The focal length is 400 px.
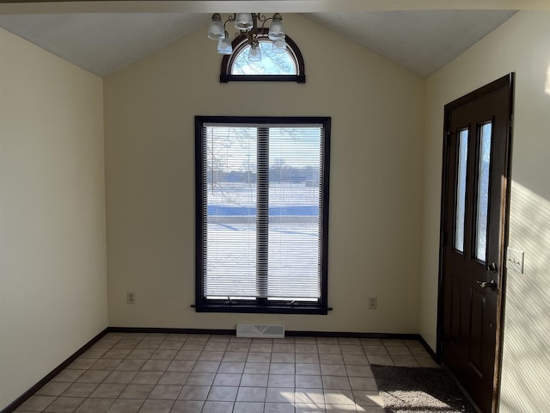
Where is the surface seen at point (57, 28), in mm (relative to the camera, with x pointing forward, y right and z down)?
(2744, -1478, -1204)

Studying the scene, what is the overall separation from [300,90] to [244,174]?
0.94 meters

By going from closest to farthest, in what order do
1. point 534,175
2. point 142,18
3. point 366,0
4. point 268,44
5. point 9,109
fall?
1. point 366,0
2. point 534,175
3. point 9,109
4. point 142,18
5. point 268,44

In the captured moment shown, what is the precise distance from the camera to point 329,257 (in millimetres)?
3877

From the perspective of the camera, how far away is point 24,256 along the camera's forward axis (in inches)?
108

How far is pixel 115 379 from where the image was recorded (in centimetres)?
310

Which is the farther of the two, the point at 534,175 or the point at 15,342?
the point at 15,342

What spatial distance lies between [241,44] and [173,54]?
65cm

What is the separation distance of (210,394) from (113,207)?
203 cm

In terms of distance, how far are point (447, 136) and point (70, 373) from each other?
11.5ft

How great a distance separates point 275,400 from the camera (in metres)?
2.80

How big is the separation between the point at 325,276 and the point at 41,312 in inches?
93.5

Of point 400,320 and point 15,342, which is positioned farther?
point 400,320

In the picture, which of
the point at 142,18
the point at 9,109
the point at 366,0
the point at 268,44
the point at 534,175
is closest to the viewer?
the point at 366,0

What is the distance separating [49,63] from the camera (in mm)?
3004

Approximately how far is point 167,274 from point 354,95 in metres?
2.48

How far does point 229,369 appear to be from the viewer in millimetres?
3252

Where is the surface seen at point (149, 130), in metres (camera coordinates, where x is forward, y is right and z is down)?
(3.87, -1.20, -0.73)

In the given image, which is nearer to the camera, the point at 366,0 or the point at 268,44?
the point at 366,0

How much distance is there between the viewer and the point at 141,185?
3.90m

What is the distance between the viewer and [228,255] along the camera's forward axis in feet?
13.0

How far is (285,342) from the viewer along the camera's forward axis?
3785 mm

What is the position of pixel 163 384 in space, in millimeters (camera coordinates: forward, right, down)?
(3018, -830, 1324)
